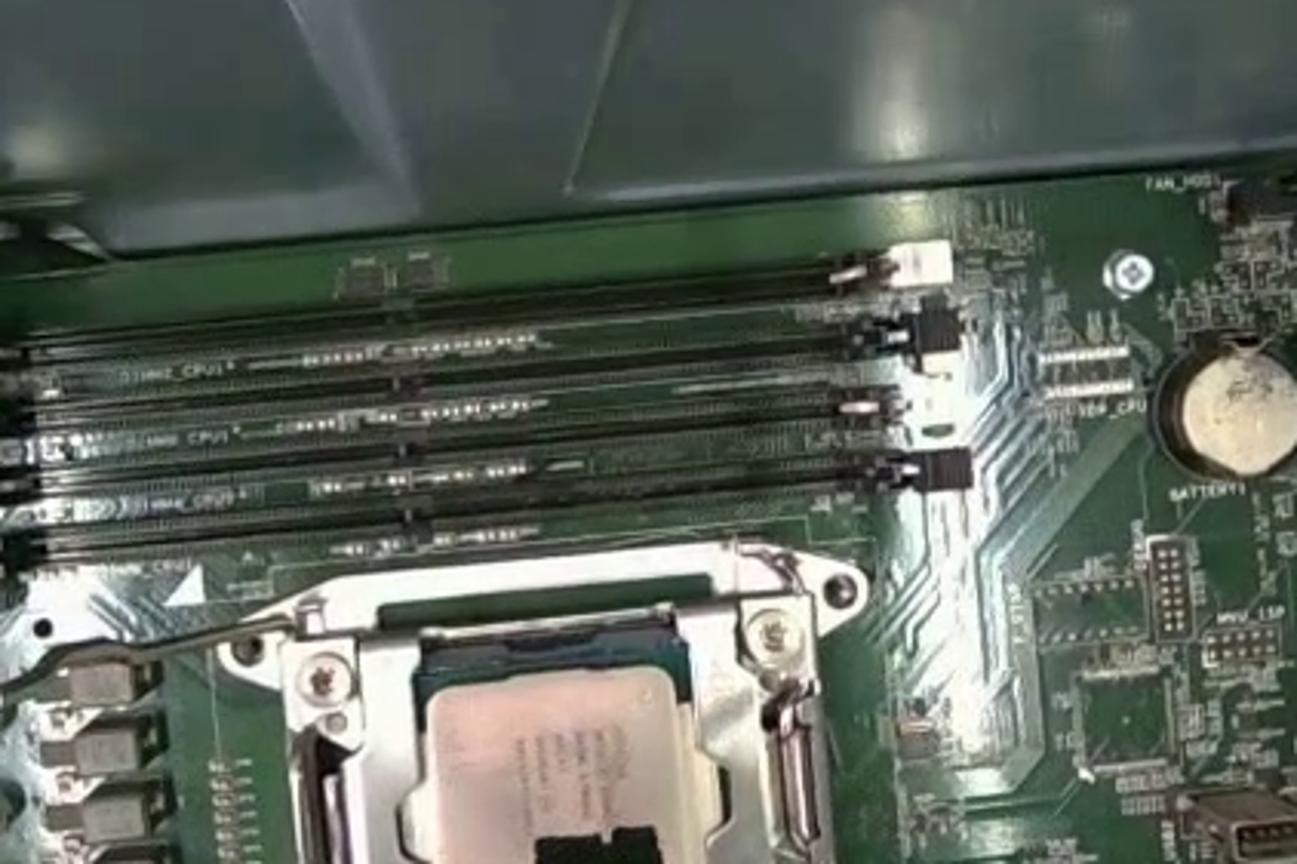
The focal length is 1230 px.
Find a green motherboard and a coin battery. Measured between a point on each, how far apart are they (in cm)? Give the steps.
Green motherboard: pixel (1089, 708), depth ≈ 19.7 cm
Coin battery: pixel (1227, 407), depth ≈ 19.2 cm
Gap across the image ≈ 5.3 cm
Depth gap = 19.7 - 19.2 = 0.5 cm
Total distance = √(gap across the image² + depth gap²) = √(5.3² + 0.5²) = 5.3 cm
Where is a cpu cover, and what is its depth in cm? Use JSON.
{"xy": [788, 770], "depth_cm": 18.9}
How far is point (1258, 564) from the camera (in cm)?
19.8
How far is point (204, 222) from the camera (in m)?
0.183
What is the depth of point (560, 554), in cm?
19.2
